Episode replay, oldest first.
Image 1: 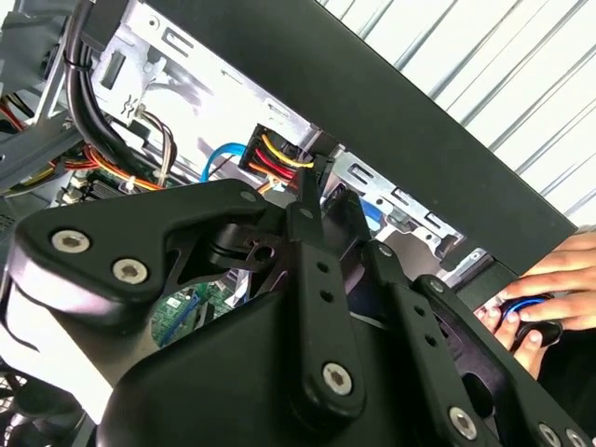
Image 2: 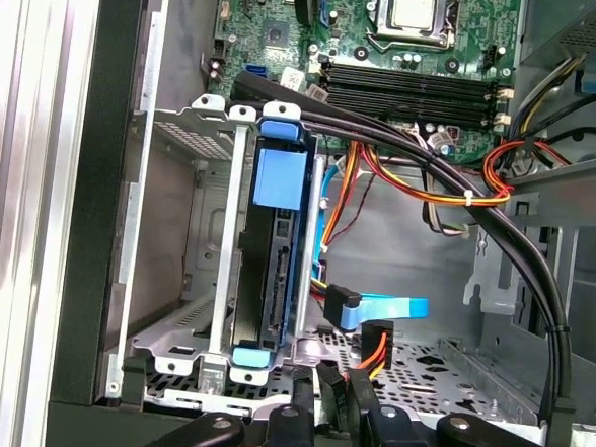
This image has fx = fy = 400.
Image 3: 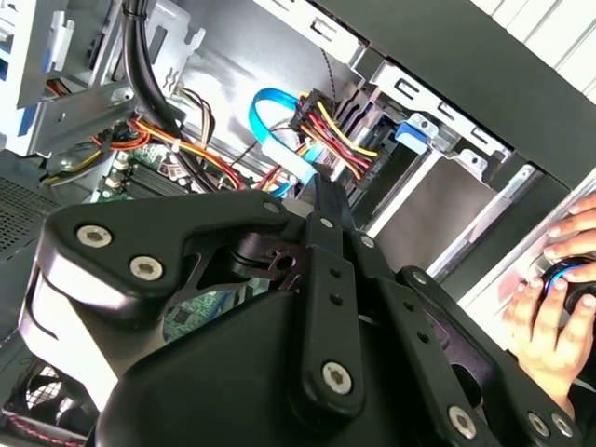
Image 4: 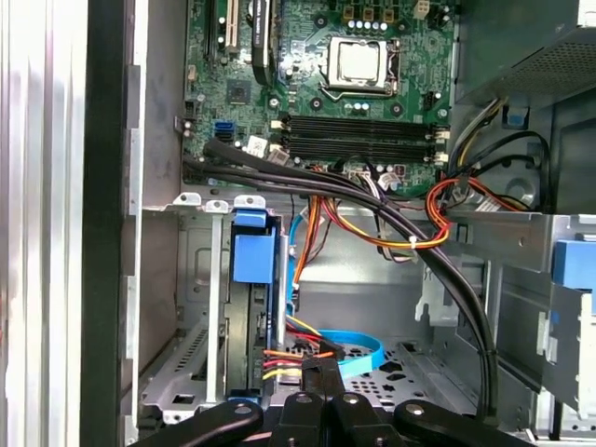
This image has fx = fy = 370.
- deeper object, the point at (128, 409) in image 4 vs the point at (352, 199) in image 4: The point at (352, 199) in image 4
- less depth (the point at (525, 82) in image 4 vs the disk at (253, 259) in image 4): The disk at (253, 259) in image 4
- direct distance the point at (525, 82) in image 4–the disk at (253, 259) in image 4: 262 mm
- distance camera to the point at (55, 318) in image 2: 349 mm
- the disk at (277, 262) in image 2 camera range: 190 mm
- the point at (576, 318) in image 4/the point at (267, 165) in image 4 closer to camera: The point at (576, 318) in image 4
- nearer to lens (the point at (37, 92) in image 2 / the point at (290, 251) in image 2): The point at (290, 251) in image 2
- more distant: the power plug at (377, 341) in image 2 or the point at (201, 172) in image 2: The point at (201, 172) in image 2
